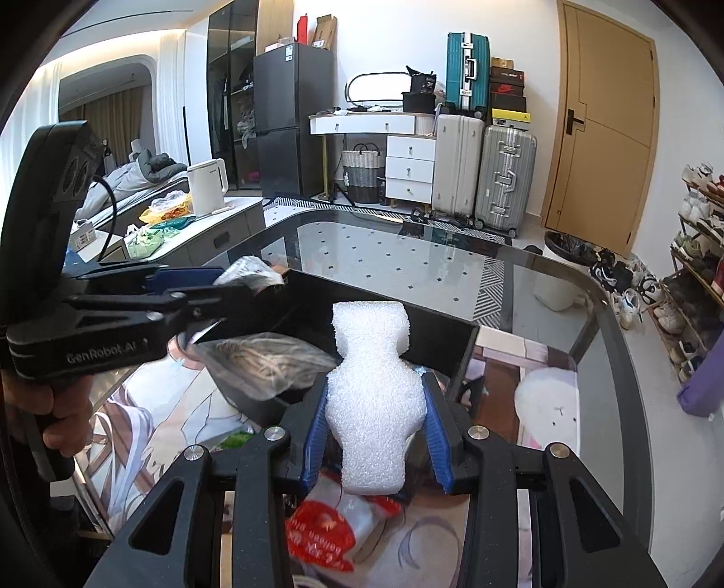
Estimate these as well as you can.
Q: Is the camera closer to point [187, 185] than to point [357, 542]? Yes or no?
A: no
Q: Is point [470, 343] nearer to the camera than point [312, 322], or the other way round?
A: point [470, 343]
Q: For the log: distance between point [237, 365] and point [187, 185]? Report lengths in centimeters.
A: 187 cm
